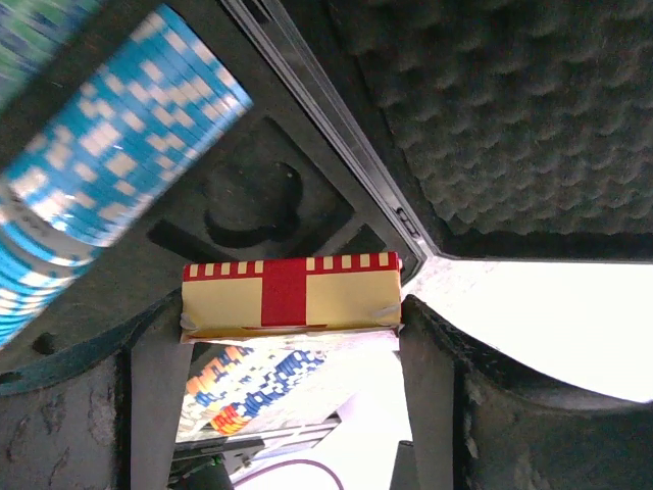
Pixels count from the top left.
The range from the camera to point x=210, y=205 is 200 millimeters.
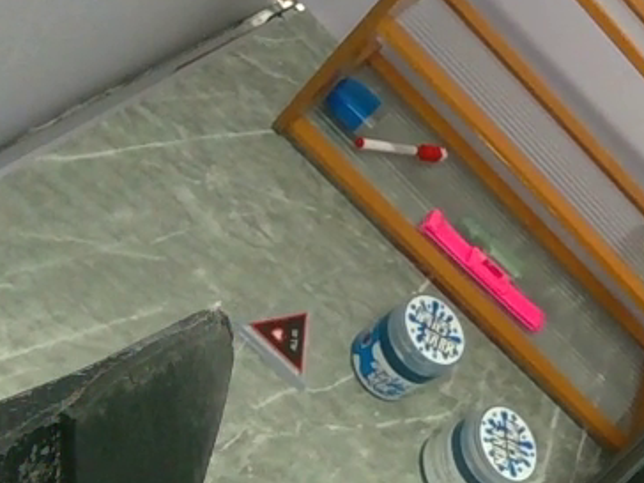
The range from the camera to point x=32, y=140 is 586 millimeters.
